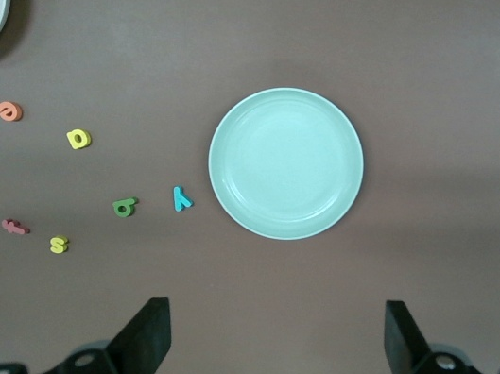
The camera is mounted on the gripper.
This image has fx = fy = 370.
**Question:** Determine the physical width of the green plate. Answer in a sentence.
**Answer:** I'd say 19.9 cm.

**Question:** Say the depth of the green plate. Answer in a sentence.
**Answer:** I'd say 48.9 cm.

**Question:** How much distance lies between the olive-green letter located at (125, 207) and the yellow stemmed letter located at (79, 140), point to point? Answer in a sentence.
**Answer:** The distance is about 11.0 cm.

**Question:** How far from the camera would you say the yellow stemmed letter located at (79, 140) is? Tell me briefly.
**Answer:** About 49.8 cm from the camera.

